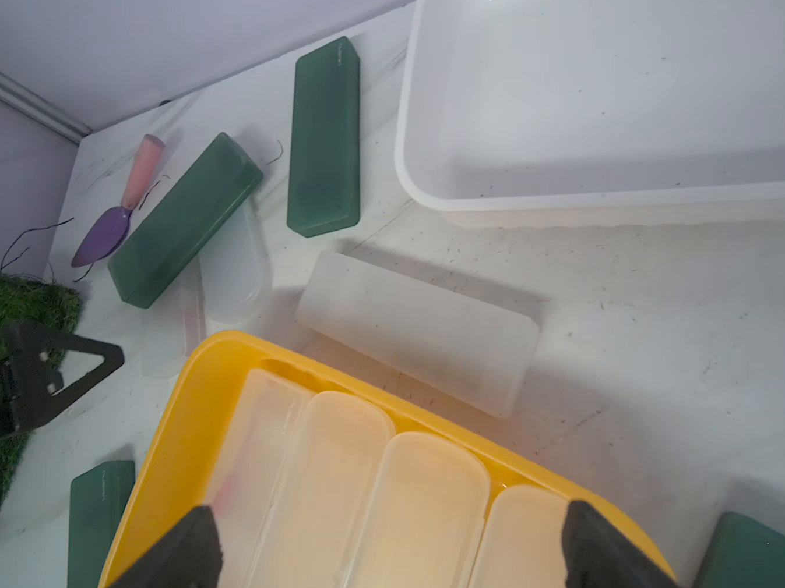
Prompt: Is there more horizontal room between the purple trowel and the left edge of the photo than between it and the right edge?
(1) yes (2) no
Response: (2)

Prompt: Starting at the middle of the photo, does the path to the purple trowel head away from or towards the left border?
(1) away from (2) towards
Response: (2)

